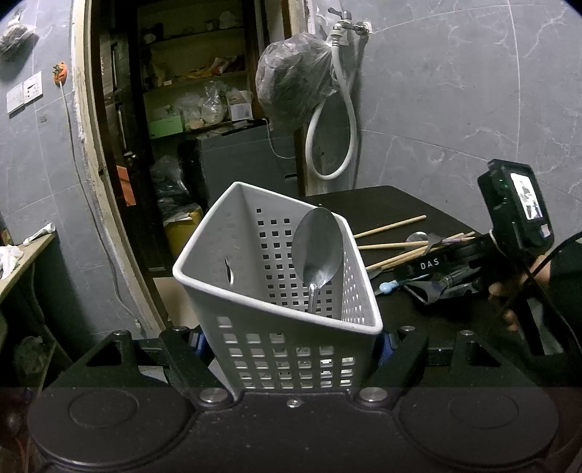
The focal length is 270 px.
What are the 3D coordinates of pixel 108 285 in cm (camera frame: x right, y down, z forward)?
(-69.0, 12.2, 83.7)

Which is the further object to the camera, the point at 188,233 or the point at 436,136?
the point at 188,233

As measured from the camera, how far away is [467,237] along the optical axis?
1.440 ft

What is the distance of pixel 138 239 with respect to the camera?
157.7cm

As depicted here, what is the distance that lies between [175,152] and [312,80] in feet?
4.861

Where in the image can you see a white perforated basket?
(255, 368)

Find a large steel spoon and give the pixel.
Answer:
(318, 247)

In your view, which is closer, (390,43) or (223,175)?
(390,43)

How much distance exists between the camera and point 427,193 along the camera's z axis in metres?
0.585

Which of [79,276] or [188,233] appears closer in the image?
[79,276]

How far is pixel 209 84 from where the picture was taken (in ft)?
5.468

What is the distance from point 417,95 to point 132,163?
1.483 m

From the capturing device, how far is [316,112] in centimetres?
69.3

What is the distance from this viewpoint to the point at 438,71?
1.363 feet

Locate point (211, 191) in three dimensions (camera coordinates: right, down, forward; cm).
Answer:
(-38.2, -28.2, 120.2)

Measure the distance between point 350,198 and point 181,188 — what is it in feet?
4.475

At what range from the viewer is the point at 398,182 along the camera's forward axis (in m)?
0.691

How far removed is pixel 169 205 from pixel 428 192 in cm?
152.2

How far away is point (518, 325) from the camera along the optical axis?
200 millimetres
